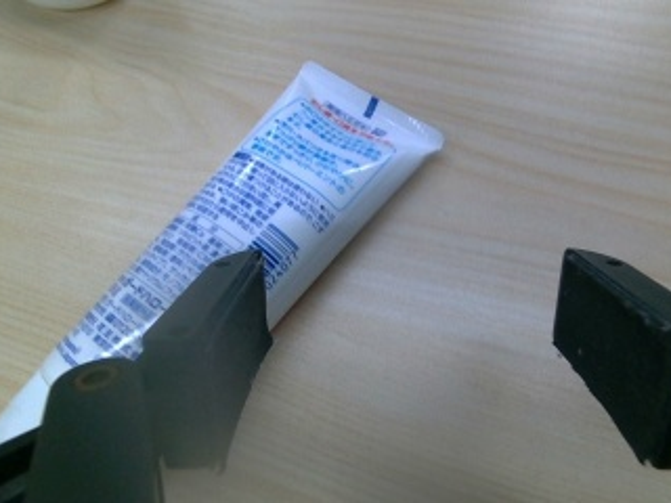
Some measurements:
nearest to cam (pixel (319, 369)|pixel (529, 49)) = Pixel (319, 369)
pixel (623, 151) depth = 16 cm
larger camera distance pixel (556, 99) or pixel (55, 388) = Pixel (556, 99)
